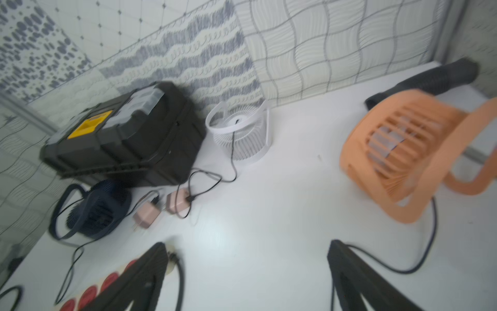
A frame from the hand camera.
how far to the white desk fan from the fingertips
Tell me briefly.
About 0.276 m straight-line.
